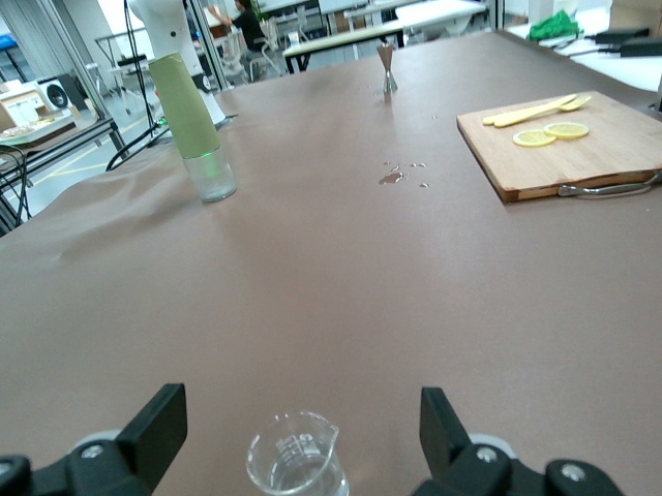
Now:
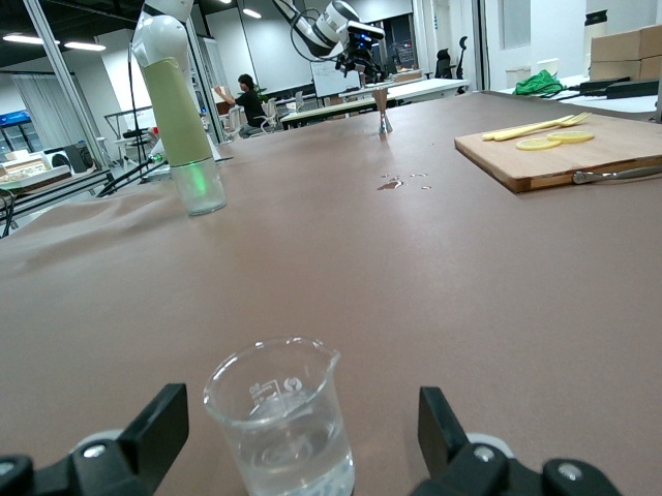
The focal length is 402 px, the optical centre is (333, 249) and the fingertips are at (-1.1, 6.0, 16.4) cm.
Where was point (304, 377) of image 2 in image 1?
[314, 435]
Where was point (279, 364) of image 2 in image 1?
[295, 429]
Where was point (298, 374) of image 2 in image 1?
[310, 432]
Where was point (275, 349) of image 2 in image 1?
[291, 419]
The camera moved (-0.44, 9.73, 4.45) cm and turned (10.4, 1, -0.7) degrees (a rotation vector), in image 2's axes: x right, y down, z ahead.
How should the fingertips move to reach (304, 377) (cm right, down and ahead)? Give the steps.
Match in image 1: (314, 435)
Lens distortion: small
Without the rotation = (314, 435) rotated by (-10.4, -1, 0.7) degrees = (301, 533)
Disparity in y = 533 − 377 = 156 px
Pixels from centre = 533 − 249 = 284 px
Depth = (focal length × move down − pixels from centre × move ahead) / disparity = (402 × 9.73 − 284 × 4.45) / 156 = (3911.46 − 1263.8) / 156 = 2647.66 / 156 = 17.0 cm
Right of the camera = (x − centre x) × depth / focal length = (304 − 333) × 17.0 / 402 = -1.2 cm
Down from the camera = (y − centre y) × depth / focal length = (377 − 249) × 17.0 / 402 = 5.4 cm
Offset = (right, down, depth) − fingertips = (-1.2, 5.4, 17.0) − (-1.1, 6.0, 16.4) = (-0.1, -0.6, 0.6) cm
If I closed now, would that point be between the fingertips? maybe
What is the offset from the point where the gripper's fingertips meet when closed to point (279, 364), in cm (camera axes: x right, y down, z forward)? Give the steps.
Match in image 1: (295, 429)
Lens distortion: small
Without the rotation = (295, 429) rotated by (-10.4, -1, 0.7) degrees = (280, 525)
Disparity in y = 525 − 364 = 161 px
Pixels from centre = 525 − 249 = 276 px
Depth = (focal length × move down − pixels from centre × move ahead) / disparity = (402 × 9.73 − 276 × 4.45) / 161 = (3911.46 − 1228.2) / 161 = 2683.26 / 161 = 16.7 cm
Right of the camera = (x − centre x) × depth / focal length = (279 − 333) × 16.7 / 402 = -2.2 cm
Down from the camera = (y − centre y) × depth / focal length = (364 − 249) × 16.7 / 402 = 4.8 cm
Offset = (right, down, depth) − fingertips = (-2.2, 4.8, 16.7) − (-1.1, 6.0, 16.4) = (-1.1, -1.2, 0.3) cm
If I closed now, would that point be between the fingertips? maybe
